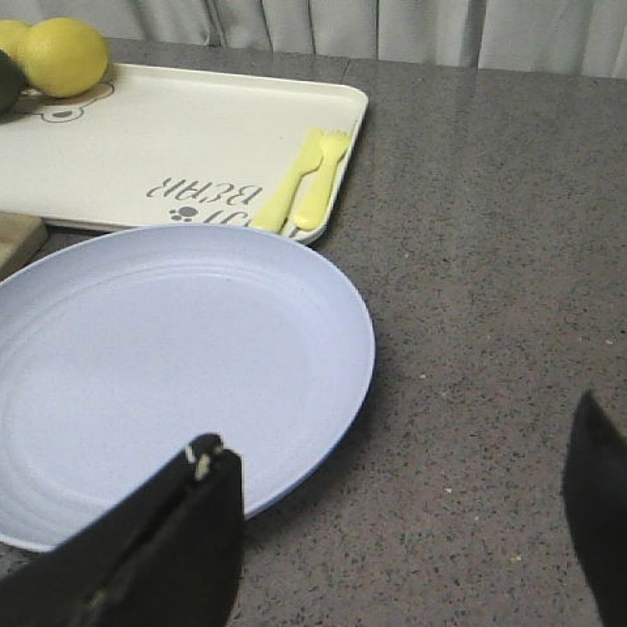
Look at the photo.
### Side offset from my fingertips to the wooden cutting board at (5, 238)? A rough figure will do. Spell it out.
twenty-six centimetres to the left

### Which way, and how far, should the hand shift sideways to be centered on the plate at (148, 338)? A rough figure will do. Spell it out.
fifteen centimetres to the left

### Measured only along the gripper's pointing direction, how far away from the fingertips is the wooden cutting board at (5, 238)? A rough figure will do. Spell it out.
thirty-two centimetres

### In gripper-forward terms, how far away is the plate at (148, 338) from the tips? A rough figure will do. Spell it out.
twenty-five centimetres

